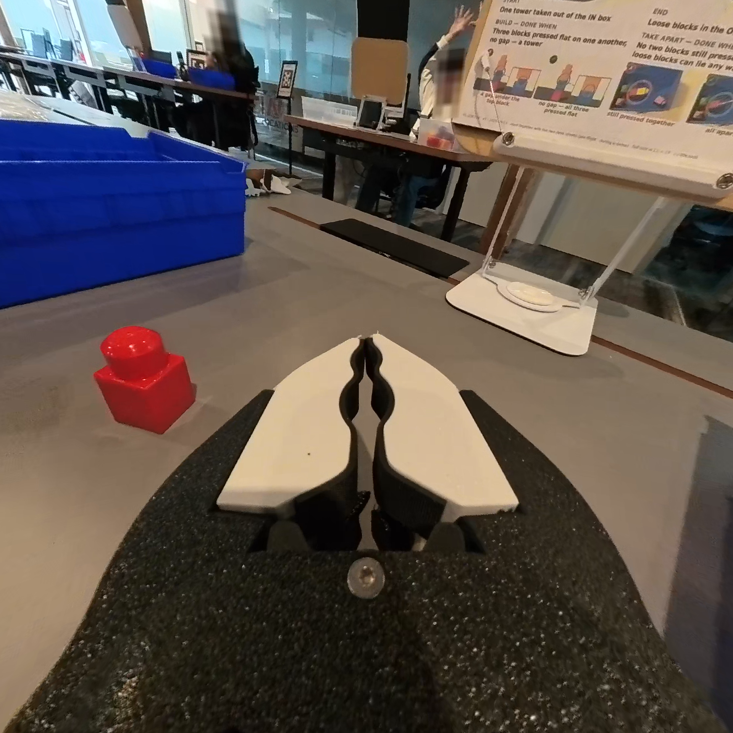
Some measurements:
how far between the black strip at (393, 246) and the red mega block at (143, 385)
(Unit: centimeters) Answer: 44.7cm.
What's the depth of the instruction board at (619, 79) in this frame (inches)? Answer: 11.3in.
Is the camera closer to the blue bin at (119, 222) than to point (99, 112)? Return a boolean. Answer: True
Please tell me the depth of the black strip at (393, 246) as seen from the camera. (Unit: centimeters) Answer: 52.0cm.
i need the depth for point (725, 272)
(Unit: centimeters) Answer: 279.9cm.
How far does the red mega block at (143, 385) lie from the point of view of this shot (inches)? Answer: 6.4in.
